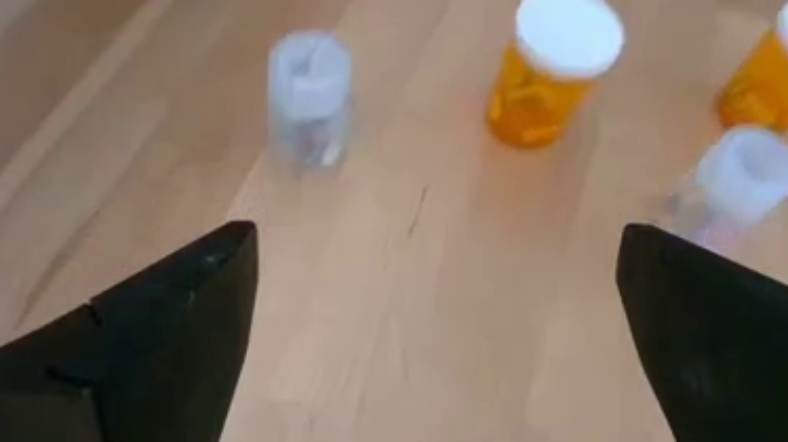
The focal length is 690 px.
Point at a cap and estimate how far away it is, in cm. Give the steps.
Location: (567, 24)
Opposite edges: (517, 32), (622, 32)
Size in pixels = 622 − 517 = 105 px
Actual size ≈ 4.5 cm
Distance = focal length × actual size / size in pixels = 690 × 4.5 / 105 = 29.6 cm
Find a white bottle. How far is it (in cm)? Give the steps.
Location: (740, 182)
Opposite edges: (699, 159), (760, 220)
Size in pixels = √((760 − 699)² + (220 − 159)²) = 86 px
Actual size ≈ 3.3 cm
Distance = focal length × actual size / size in pixels = 690 × 3.3 / 86 = 26.5 cm
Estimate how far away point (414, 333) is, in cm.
27.8
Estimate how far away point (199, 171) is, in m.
0.305
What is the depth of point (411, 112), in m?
0.334
